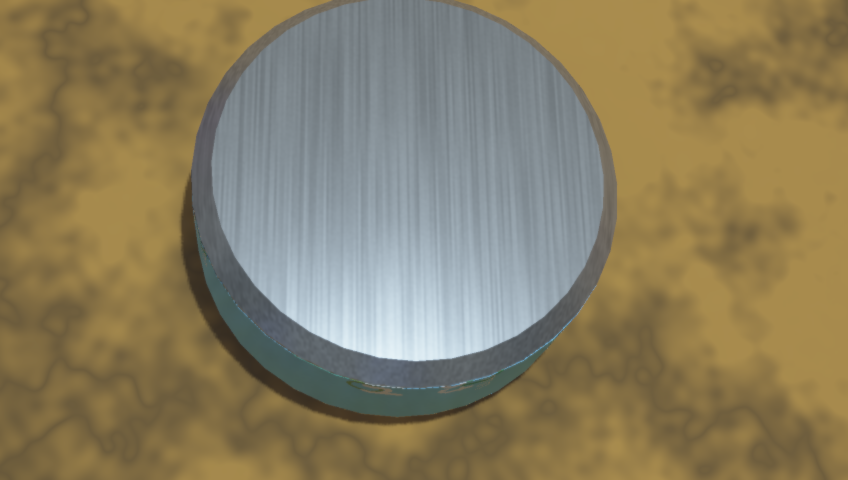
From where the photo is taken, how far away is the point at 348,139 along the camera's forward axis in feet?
0.741

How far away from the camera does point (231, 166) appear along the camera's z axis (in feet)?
0.724

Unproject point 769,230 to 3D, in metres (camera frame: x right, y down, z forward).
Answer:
(0.081, -0.002, 0.271)

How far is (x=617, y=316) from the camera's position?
258mm

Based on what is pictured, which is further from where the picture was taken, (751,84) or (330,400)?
(751,84)

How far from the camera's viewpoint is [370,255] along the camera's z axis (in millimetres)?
218

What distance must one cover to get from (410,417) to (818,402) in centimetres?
9.2

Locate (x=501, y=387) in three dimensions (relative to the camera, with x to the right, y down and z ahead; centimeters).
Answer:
(1.6, 3.1, 24.2)

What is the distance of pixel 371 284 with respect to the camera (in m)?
0.216

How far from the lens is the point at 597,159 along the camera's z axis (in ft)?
0.760

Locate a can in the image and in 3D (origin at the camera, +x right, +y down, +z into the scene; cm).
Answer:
(400, 203), at (-0.5, -0.7, 22.3)

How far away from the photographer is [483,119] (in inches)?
9.11

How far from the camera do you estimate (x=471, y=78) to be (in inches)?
9.23

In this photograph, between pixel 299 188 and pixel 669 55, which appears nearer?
pixel 299 188

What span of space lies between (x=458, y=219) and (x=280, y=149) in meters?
0.037

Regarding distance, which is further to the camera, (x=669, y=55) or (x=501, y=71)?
(x=669, y=55)

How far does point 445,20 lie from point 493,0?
4.8 centimetres
